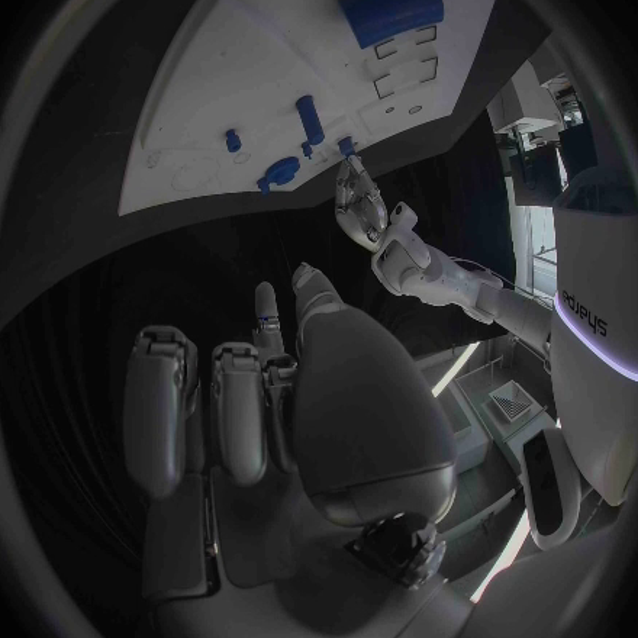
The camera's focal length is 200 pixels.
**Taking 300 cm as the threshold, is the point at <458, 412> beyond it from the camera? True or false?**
False

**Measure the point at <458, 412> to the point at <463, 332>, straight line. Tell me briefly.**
roughly 120.3 cm

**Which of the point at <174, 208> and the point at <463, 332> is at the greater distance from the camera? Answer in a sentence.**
The farther one is the point at <463, 332>.

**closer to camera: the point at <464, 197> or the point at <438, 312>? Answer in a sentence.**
The nearer one is the point at <464, 197>.

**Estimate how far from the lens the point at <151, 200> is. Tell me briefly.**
16.4 cm.

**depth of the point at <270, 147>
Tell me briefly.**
Close to 20.9 cm.

